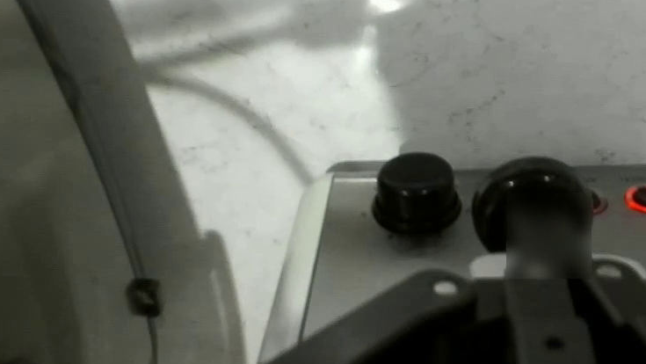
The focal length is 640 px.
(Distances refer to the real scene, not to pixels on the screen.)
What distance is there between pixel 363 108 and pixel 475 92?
0.043 metres

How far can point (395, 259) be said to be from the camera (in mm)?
200

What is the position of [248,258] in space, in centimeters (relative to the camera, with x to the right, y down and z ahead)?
(-3.3, 3.5, 30.5)

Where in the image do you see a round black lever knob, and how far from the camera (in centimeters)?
(497, 201), 16.9 centimeters

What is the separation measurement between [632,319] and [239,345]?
268 millimetres

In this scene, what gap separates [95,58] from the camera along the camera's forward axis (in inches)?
9.89

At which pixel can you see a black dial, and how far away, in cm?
(418, 193), 19.9 cm

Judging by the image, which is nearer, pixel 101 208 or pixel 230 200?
pixel 101 208

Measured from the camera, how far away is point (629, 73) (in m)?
0.226

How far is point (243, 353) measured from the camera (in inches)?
13.68

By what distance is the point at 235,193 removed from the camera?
283 millimetres

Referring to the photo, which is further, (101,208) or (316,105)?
(316,105)

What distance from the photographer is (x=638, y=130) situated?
24.0 cm

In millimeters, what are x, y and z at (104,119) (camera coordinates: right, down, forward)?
(-84, -25, 267)

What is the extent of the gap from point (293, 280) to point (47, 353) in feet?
0.238

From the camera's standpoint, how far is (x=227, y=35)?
0.784ft

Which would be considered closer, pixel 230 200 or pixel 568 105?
pixel 568 105

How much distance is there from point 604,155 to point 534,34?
6.2 cm

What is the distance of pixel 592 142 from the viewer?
0.246 metres
